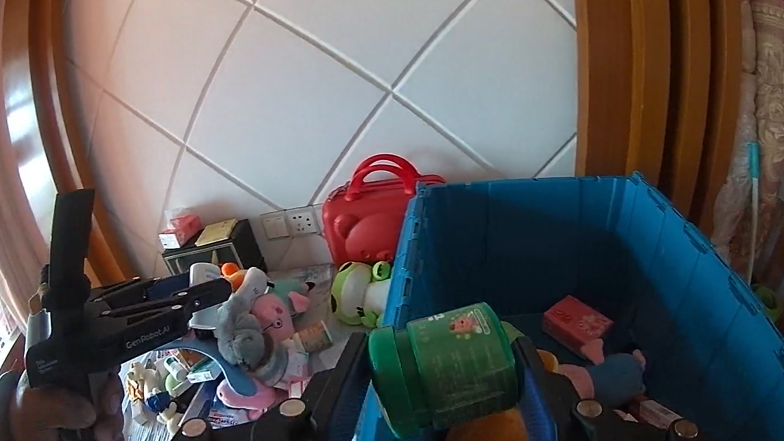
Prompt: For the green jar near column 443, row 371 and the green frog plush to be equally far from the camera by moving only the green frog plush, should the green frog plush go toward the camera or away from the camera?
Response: toward the camera

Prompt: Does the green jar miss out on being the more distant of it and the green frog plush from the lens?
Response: yes

